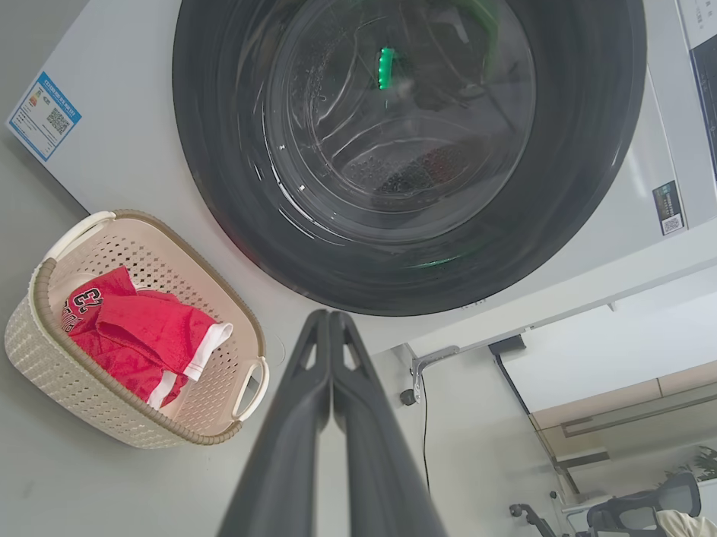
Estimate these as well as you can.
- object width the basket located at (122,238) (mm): 268
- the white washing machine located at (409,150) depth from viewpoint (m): 0.477
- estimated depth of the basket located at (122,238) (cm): 46.5
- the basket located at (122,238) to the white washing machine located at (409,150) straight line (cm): 38.2
